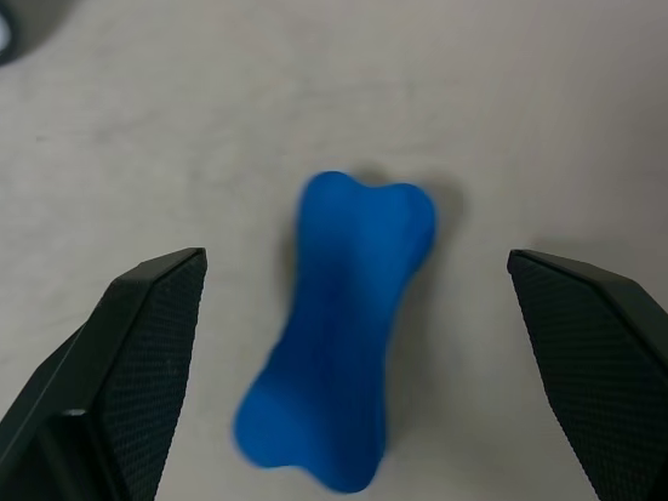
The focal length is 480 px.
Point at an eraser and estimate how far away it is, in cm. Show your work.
Pixel: (337, 335)
Opposite edges: (299, 467), (383, 186)
Size in the image = √((383 − 299)² + (467 − 186)²) = 293 px
Physical size ≈ 6.7 cm
Depth = focal length × physical size / size in the image = 480 × 6.7 / 293 = 11.0 cm
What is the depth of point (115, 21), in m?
0.156
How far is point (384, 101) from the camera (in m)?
0.138
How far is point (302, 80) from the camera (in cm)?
14.3
